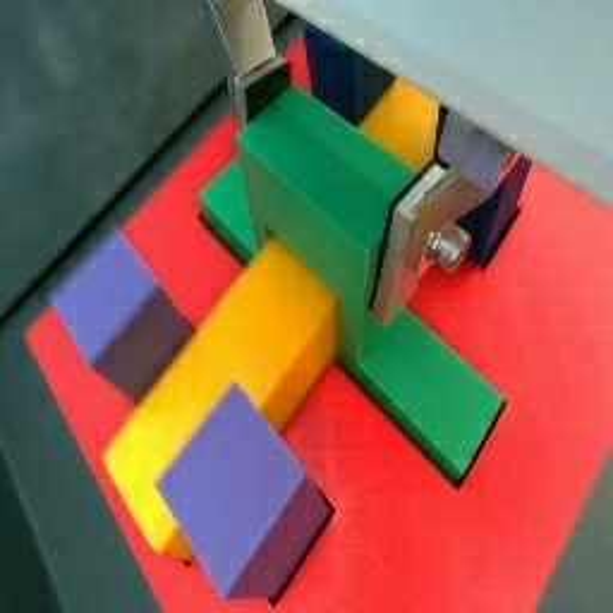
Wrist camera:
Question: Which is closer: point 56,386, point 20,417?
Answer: point 56,386

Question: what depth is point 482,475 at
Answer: 13.7cm

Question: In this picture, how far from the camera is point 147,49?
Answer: 30.3cm

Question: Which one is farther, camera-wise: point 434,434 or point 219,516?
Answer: point 434,434

